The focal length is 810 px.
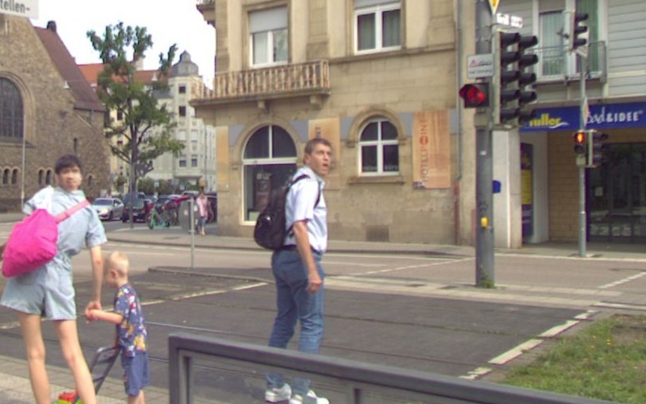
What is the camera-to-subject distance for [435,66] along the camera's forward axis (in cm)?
2453

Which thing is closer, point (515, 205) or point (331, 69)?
point (515, 205)

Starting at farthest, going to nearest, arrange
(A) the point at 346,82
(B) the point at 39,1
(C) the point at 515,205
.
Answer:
(A) the point at 346,82 → (C) the point at 515,205 → (B) the point at 39,1

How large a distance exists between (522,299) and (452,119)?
13514 millimetres

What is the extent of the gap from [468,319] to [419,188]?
15.6 metres

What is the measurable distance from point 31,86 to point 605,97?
5942 cm

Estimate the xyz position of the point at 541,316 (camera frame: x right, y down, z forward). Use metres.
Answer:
(2.34, 1.23, 9.71)

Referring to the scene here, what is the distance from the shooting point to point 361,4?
25847 millimetres

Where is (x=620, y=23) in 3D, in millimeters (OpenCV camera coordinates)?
(7416, -4493, 22636)

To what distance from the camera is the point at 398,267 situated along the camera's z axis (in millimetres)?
17115

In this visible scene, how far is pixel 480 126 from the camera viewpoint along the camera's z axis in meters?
24.0

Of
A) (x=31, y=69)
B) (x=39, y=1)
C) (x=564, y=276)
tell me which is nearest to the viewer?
(x=39, y=1)

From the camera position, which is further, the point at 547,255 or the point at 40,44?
the point at 40,44

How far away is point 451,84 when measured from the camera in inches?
958

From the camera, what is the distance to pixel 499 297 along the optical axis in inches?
455

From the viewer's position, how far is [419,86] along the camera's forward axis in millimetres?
24780

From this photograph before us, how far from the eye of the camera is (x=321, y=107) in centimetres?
2626

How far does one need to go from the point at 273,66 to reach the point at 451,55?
5.76 metres

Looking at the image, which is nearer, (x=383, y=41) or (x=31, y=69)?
(x=383, y=41)

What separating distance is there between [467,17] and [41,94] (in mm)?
58318

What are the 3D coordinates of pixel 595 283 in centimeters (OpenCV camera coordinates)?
(411, 121, 1378)

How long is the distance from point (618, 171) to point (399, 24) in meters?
11.7

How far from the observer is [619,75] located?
22.7m
